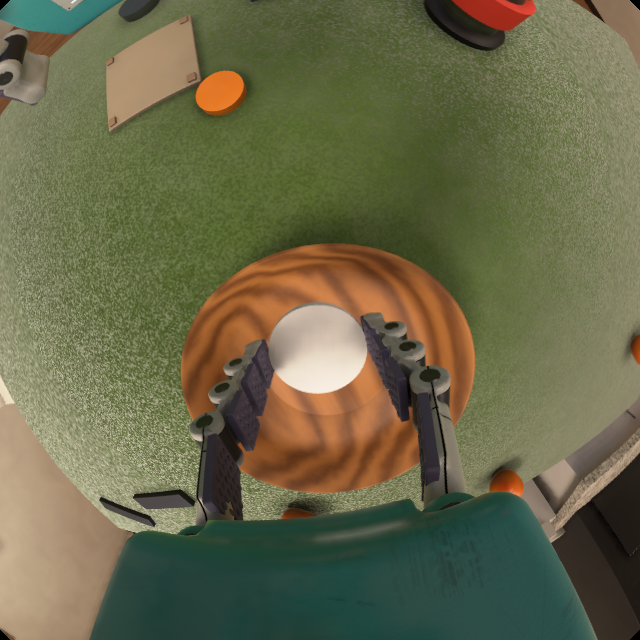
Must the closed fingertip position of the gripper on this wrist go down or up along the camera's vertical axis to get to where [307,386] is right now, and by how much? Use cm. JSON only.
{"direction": "down", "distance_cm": 2.2}

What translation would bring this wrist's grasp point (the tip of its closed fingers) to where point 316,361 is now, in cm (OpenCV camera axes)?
(0.0, 0.5, 1.5)

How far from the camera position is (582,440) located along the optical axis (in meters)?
0.465

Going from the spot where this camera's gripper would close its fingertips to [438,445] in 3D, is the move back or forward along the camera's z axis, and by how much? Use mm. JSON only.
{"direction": "back", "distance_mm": 88}

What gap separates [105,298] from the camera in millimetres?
293

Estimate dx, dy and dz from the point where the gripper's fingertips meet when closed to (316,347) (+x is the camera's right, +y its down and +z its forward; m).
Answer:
(0.000, -0.004, 0.012)

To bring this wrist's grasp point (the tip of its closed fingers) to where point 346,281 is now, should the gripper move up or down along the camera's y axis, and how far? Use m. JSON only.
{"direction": "up", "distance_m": 0.060}

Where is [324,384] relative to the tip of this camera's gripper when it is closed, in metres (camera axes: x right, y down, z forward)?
(0.005, 0.021, 0.021)

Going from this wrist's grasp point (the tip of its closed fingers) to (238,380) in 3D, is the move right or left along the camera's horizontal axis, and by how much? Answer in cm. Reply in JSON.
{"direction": "left", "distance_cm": 3.7}

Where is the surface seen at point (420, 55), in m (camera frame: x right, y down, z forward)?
(0.123, -0.323, 0.197)

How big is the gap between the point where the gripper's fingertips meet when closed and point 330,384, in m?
0.031

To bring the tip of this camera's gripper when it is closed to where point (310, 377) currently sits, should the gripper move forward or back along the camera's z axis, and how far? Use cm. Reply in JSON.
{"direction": "forward", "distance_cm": 1.9}

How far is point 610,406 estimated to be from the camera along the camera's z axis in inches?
16.96

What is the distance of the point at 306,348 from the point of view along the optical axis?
0.160 metres

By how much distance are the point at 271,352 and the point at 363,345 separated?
0.056 meters

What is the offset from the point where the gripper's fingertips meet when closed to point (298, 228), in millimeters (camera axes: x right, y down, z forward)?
(-21, -118, 127)

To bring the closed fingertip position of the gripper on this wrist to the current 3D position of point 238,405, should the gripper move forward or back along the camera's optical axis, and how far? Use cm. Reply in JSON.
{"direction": "back", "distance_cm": 4.5}

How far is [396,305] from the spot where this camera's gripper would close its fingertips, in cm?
16.4

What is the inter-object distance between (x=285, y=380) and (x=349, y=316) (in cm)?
5.8

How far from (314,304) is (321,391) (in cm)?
5.9
